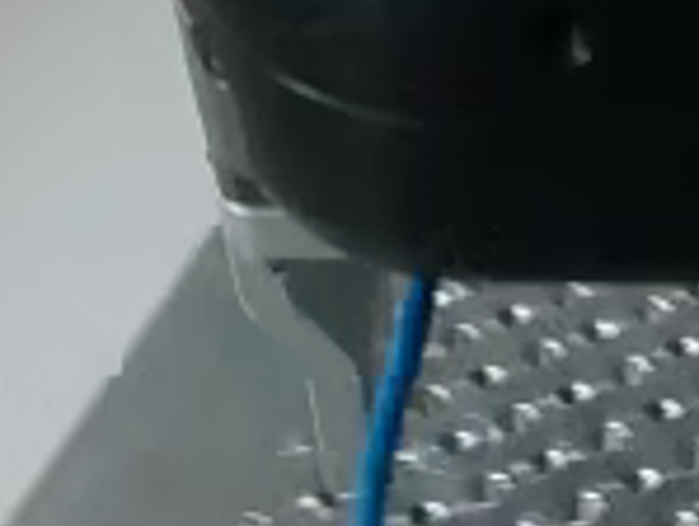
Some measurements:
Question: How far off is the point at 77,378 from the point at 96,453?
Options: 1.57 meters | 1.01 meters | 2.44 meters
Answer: 1.01 meters

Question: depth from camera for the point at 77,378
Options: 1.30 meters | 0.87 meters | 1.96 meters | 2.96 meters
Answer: 1.30 meters

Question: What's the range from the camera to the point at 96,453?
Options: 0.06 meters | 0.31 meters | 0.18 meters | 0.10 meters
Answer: 0.31 meters

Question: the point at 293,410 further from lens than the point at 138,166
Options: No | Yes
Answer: No

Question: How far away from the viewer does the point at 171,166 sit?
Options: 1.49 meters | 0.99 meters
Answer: 1.49 meters

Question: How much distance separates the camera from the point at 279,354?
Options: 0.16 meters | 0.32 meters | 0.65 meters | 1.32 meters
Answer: 0.32 meters

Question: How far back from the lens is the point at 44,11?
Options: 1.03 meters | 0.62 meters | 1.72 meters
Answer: 1.72 meters

